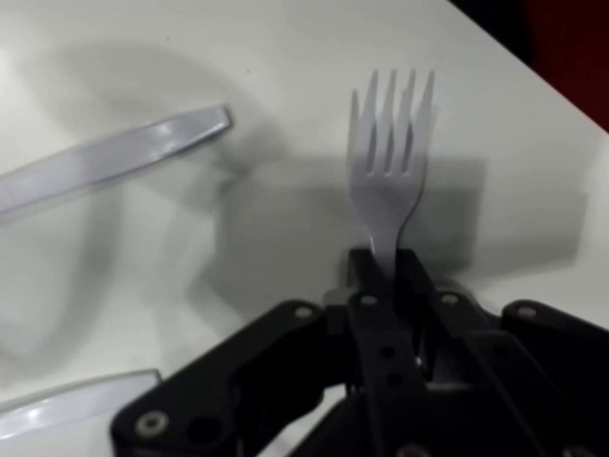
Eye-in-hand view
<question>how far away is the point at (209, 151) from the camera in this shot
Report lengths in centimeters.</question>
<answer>15.1</answer>
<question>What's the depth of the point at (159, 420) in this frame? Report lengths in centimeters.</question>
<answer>8.4</answer>
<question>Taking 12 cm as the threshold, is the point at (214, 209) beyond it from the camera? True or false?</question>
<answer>true</answer>
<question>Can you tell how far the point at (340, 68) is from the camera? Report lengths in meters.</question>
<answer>0.146</answer>
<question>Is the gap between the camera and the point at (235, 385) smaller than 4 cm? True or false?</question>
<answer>false</answer>
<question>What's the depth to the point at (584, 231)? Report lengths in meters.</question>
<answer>0.167</answer>
